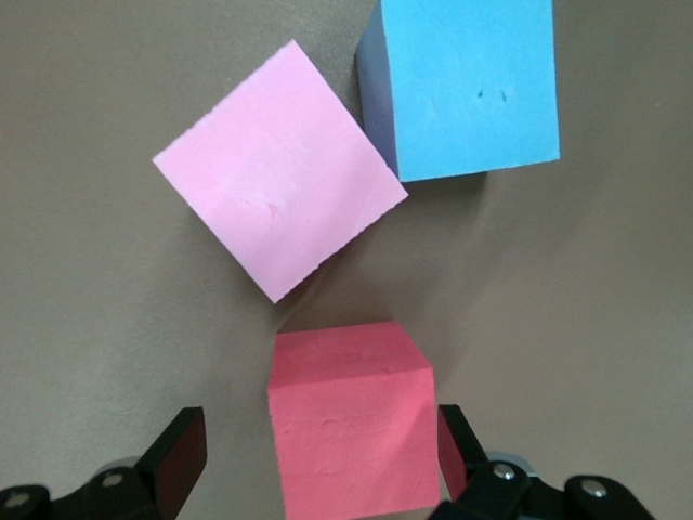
<question>sideways and vertical correction to aim the gripper at the tilted pink block @ x=279, y=182, in millimeters? Count left and up as positive.</question>
<answer>[12, 88]</answer>
<question>how far left-right is the light blue block @ x=459, y=87 relative to the hand
I need it in millimeters. Positive means left.</question>
<answer>-48</answer>
<question>How far left or right of the fingertips is the red block @ x=352, y=418, in millimeters? Positive means left.</question>
<answer>-12</answer>
